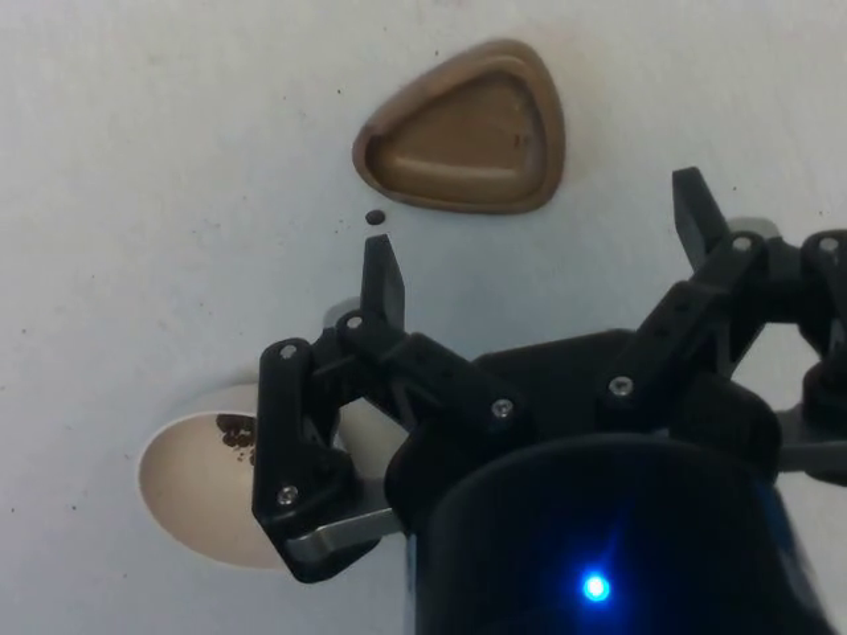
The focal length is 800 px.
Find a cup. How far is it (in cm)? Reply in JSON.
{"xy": [200, 491], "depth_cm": 47.9}
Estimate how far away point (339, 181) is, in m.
0.393
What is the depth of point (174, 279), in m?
0.433
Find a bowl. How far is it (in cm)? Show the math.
Location: (463, 132)
Opposite edges: (364, 126), (564, 126)
Size in the image = 564 - 364 = 200 px
True size ≈ 8.9 cm
Depth = focal length × true size / size in the image = 800 × 8.9 / 200 = 35.6 cm
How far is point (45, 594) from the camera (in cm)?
59.1
